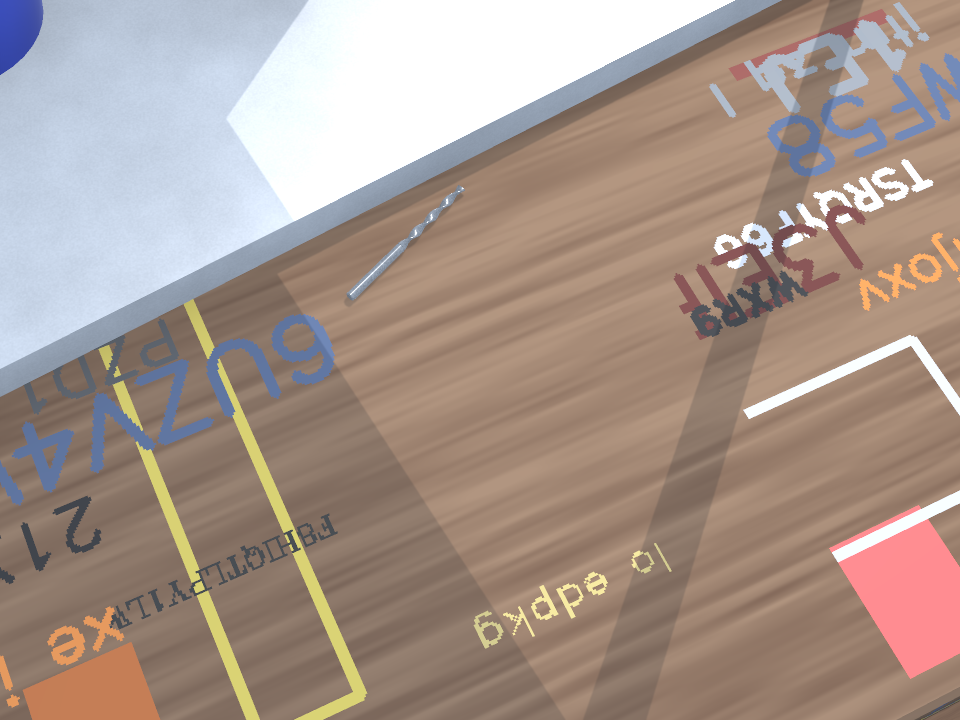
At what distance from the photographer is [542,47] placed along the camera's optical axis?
44.6 cm

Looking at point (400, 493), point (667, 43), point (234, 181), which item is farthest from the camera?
point (667, 43)

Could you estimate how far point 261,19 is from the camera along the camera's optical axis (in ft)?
1.475

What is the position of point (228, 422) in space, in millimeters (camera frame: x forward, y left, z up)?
(399, 74, -18)

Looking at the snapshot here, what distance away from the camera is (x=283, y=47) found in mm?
444

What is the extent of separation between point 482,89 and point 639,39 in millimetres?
56

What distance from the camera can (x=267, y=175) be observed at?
0.422 meters

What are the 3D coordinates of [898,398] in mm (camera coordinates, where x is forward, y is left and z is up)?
(406, -125, -12)

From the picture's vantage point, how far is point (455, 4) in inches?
17.87

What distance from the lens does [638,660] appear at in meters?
0.369

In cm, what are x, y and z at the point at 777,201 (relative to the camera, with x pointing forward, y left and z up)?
(43.7, -9.6, 5.1)

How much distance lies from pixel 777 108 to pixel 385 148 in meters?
0.133

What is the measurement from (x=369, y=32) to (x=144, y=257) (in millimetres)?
108

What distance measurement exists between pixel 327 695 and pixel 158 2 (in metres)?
0.236

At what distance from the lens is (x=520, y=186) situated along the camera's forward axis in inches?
17.25

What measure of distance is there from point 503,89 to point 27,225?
15.4cm

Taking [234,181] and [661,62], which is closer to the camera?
[234,181]

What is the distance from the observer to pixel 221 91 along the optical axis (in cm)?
43.6

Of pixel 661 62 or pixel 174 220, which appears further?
pixel 661 62

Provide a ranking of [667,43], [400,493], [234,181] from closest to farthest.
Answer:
[400,493]
[234,181]
[667,43]

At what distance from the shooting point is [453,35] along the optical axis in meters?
0.448

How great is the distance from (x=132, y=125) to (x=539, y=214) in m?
0.132
